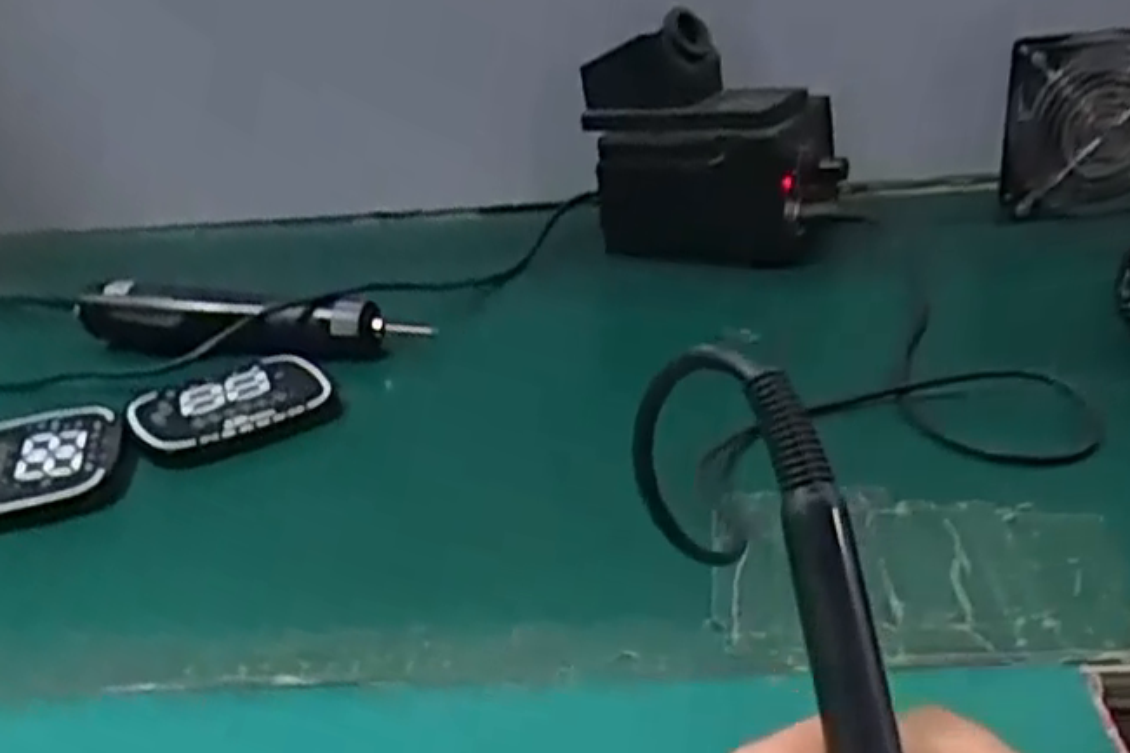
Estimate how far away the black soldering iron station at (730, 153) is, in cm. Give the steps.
Opposite edges: (581, 126), (833, 126)
Physical span parallel to the image plane ≈ 17.6 cm
Apparent span = 833 - 581 = 252 px
Focal length ≈ 1080 px
Depth = focal length · physical span / apparent span = 1080 · 17.6 / 252 = 75.4 cm
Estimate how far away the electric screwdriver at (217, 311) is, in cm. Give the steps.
Opposite edges: (75, 311), (431, 337)
Physical span parallel to the image plane ≈ 22.3 cm
Apparent span = √((431 - 75)² + (337 - 311)²) = 357 px
Depth = focal length · physical span / apparent span = 1080 · 22.3 / 357 = 67.5 cm
